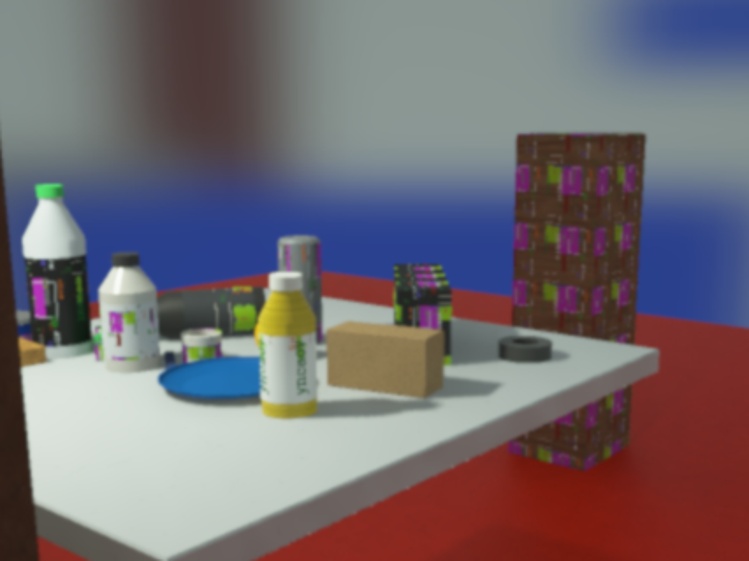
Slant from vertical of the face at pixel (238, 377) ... 89 deg
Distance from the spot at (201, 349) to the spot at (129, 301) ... 3.8 inches
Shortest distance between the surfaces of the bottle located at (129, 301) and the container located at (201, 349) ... 1.0 inches
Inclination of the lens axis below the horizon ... 9 deg
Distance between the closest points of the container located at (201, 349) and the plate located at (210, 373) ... 0.6 inches
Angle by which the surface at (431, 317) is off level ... 90 deg
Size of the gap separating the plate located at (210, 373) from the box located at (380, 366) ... 0.8 inches
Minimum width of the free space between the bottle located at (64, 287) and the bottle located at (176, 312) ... 1.7 inches
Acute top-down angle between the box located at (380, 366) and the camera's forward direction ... 63 deg
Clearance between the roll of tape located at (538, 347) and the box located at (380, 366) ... 5.5 inches
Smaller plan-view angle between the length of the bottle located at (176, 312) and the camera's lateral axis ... 16 deg
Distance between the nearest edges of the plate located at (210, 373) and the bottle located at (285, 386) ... 0.3 inches
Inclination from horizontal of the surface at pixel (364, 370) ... 90 deg
